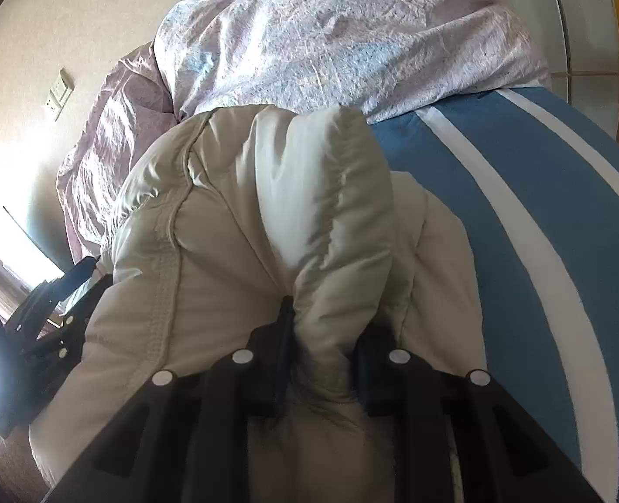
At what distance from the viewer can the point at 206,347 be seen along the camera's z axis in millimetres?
100

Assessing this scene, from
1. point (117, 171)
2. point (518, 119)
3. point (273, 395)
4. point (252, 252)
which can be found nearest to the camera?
point (273, 395)

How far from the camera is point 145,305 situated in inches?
4.14

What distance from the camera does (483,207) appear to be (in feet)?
0.555

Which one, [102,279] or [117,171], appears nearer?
[102,279]

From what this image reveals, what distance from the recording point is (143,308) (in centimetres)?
10.5

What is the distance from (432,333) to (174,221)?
0.125 meters

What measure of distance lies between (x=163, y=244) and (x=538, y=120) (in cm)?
36.2

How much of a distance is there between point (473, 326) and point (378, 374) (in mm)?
52

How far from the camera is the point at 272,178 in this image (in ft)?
0.350

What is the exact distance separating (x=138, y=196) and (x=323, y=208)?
11.8cm

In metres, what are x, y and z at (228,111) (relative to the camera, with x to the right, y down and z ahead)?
(-0.051, -0.085, 0.143)

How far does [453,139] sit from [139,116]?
495mm

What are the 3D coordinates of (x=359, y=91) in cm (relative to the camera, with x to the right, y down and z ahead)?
(5.8, -19.1, 27.6)

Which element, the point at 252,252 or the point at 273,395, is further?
the point at 252,252

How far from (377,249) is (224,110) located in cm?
13.0

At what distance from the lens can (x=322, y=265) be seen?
91 mm

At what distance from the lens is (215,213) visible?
0.121 meters

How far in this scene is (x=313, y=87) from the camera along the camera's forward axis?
0.283m

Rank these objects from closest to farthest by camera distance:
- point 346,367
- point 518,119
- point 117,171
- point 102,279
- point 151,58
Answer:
point 346,367, point 102,279, point 518,119, point 151,58, point 117,171

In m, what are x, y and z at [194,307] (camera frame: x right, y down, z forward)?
(-0.050, 0.024, 0.107)

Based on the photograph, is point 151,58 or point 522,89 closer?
point 522,89

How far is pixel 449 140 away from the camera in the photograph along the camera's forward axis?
23.3 centimetres
